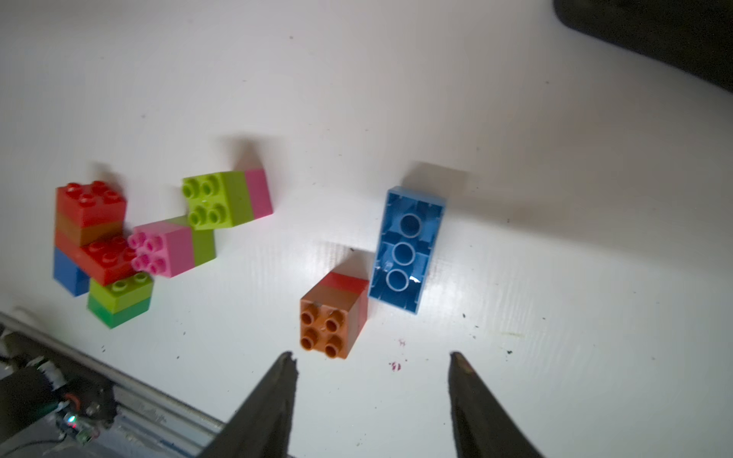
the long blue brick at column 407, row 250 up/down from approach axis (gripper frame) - Up: 14 millimeters.
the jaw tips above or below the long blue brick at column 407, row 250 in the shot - Below.
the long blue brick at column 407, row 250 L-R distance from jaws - Right: 19 millimeters.
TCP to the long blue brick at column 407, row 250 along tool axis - 58 millimeters.
